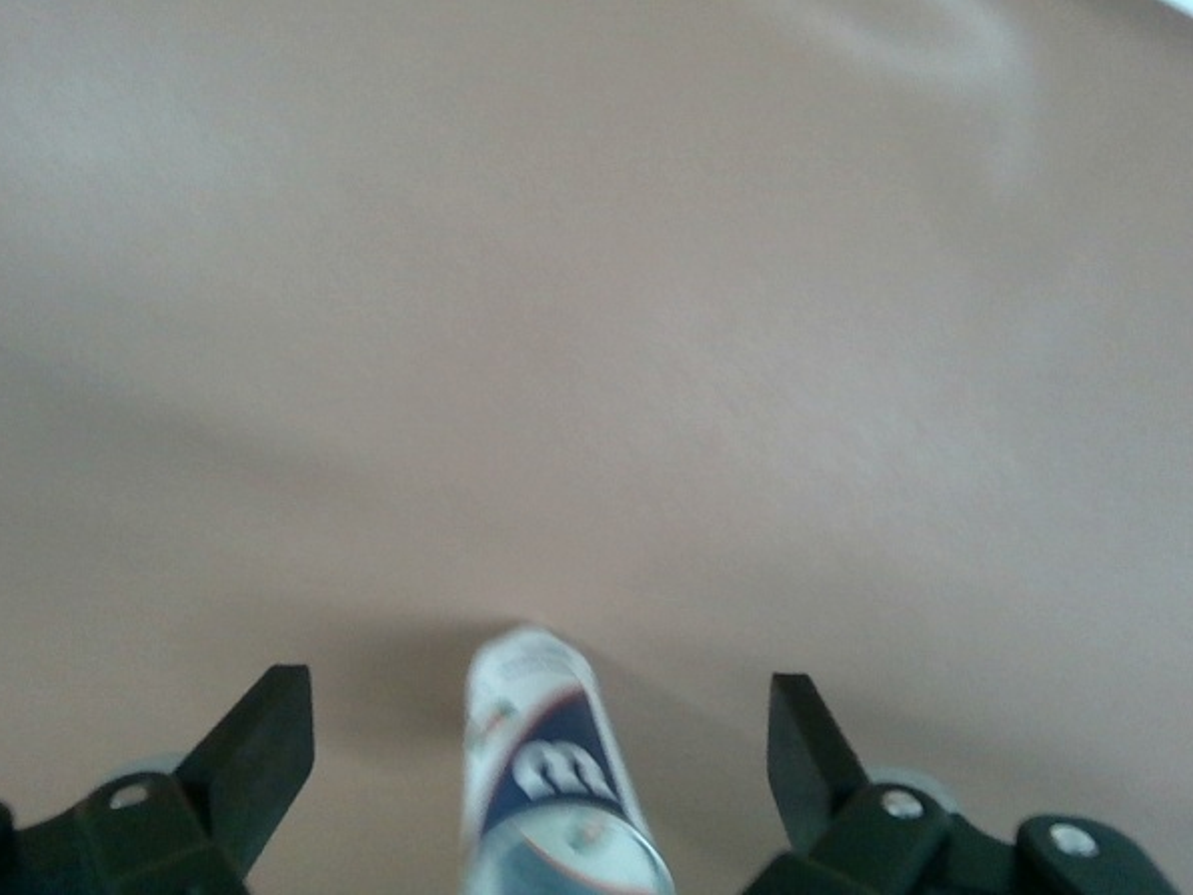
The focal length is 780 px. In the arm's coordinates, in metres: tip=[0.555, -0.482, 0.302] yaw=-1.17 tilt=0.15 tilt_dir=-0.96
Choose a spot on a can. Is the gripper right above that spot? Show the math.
Can: pixel (551, 825)
Spot straight below the gripper: (502, 499)
Offset right in the picture ≈ 0.010 m
Offset up in the picture ≈ -0.090 m
Picture right, in the arm's axes = (cos(yaw), sin(yaw)) = (cos(-1.17), sin(-1.17)) = (0.390, -0.921)
Picture up, in the arm's axes = (-sin(yaw), cos(yaw)) = (0.921, 0.390)
Move = offset right × picture right + offset up × picture up = 0.010 × (0.390, -0.921) + (-0.090) × (0.921, 0.390) = (-0.079, -0.044) m
Goal = tip + move = (0.555, -0.482) + (-0.079, -0.044) = (0.476, -0.526) m
Length of the move = √((-0.079)² + (-0.044)²) = 0.090 m
Lined up (within 0.02 m)? 0.090 ≥ 0.02, so no
